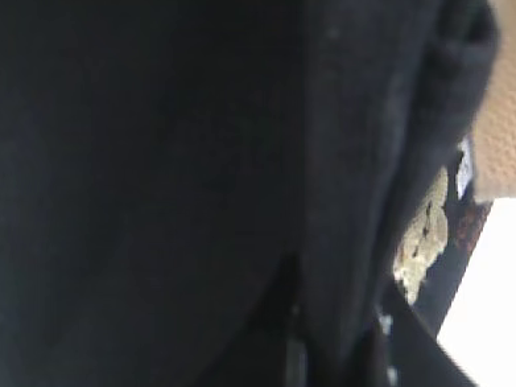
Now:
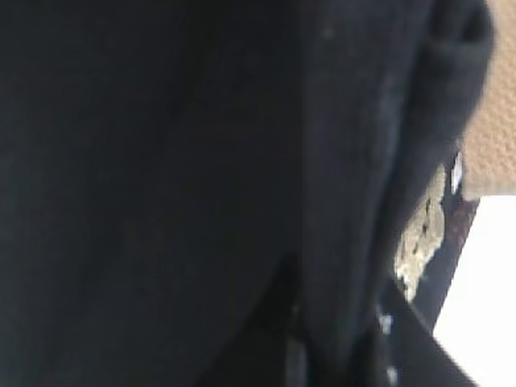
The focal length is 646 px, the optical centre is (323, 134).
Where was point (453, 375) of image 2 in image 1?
on the gripper
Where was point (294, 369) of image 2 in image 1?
on the gripper
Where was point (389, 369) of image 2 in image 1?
on the gripper
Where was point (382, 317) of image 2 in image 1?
on the gripper
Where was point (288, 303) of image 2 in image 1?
on the gripper
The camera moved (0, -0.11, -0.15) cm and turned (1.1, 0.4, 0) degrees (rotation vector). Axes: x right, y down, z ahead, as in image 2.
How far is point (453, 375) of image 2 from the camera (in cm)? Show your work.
Match in image 1: it moves with the camera, so can't triangulate
Depth by eye ≈ 8.1 cm
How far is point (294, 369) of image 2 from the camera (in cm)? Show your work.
Match in image 1: it moves with the camera, so can't triangulate
Depth by eye ≈ 8.1 cm
